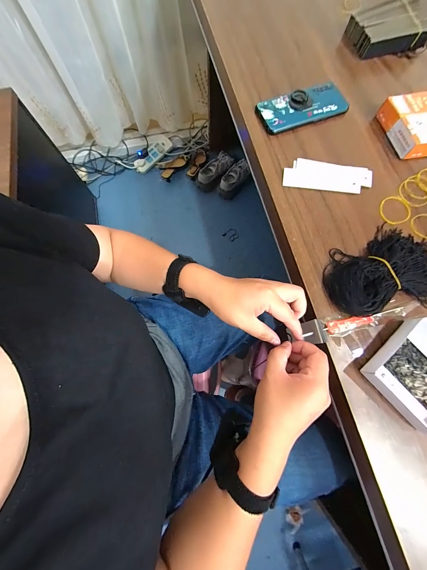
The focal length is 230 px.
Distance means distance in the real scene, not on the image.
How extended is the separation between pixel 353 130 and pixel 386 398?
440 mm

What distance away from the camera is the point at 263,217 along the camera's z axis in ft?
3.67

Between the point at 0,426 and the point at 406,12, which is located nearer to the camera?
the point at 0,426

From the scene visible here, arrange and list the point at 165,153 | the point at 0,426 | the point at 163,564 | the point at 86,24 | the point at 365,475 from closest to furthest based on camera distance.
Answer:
1. the point at 0,426
2. the point at 163,564
3. the point at 365,475
4. the point at 86,24
5. the point at 165,153

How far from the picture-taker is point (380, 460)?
27.6 centimetres

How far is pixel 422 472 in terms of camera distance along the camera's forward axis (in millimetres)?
271

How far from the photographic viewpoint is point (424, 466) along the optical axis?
273 mm

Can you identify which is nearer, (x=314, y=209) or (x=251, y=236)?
(x=314, y=209)

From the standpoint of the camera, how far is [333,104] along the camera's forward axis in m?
0.41

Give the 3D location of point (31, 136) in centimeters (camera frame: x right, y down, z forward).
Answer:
(-63.6, -51.8, 79.4)

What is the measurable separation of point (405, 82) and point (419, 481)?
2.267 ft

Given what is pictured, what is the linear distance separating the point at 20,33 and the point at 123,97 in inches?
14.25

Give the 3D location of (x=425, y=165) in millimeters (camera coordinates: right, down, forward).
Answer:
(364, -205, 391)

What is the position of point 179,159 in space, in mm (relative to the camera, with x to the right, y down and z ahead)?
(-191, -700, 1269)

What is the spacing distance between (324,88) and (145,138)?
1.10 m

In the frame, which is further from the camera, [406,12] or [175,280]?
[406,12]

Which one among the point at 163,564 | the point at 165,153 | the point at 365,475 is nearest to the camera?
the point at 163,564

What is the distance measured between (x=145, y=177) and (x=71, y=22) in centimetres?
58.6

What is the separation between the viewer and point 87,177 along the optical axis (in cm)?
123.6

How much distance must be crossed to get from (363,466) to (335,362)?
129mm

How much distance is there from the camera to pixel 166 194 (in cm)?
127.2

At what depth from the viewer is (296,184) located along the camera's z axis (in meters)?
0.38

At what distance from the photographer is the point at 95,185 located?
49.68 inches
